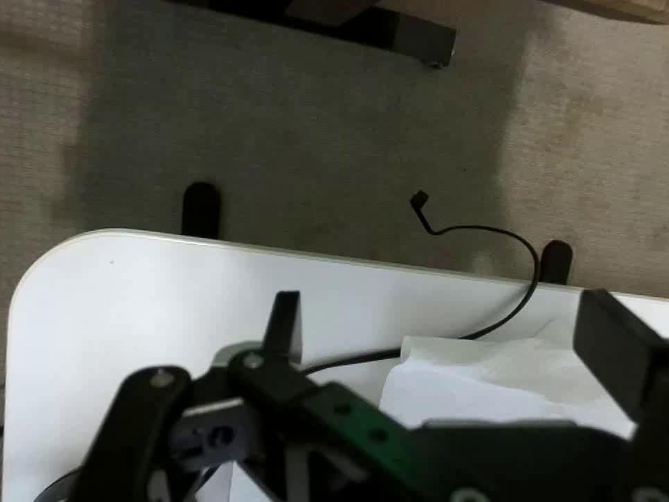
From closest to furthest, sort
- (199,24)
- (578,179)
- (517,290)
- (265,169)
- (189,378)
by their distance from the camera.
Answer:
(189,378) → (517,290) → (199,24) → (265,169) → (578,179)

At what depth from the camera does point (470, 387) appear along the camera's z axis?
47.1 centimetres

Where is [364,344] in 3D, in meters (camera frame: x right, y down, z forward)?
(0.027, 0.085, 0.460)

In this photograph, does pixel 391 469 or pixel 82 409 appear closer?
pixel 391 469

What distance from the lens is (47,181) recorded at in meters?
1.13

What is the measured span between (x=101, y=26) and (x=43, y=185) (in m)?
0.36

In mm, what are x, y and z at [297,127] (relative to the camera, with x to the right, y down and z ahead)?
(-87, -288, 1199)

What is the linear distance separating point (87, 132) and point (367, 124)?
0.63 meters

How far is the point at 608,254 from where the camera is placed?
1489 millimetres

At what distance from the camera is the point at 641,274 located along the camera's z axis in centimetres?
153.8

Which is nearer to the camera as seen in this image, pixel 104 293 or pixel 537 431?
pixel 537 431

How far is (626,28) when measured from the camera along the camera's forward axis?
1288 mm

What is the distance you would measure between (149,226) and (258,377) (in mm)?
1169

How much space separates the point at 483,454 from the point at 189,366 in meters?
0.38

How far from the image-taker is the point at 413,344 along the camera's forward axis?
1.466ft

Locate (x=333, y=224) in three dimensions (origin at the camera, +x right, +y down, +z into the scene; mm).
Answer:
(-3, -67, 1284)

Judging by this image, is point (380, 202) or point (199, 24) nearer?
point (199, 24)

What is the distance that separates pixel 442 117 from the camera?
1.26 meters

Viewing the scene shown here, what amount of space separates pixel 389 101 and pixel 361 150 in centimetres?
13.4

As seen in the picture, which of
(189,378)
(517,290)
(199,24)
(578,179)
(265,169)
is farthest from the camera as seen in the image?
(578,179)

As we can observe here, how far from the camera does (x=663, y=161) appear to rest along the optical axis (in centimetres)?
142.8

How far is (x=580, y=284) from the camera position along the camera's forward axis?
150.0cm

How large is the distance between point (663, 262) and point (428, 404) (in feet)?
4.64
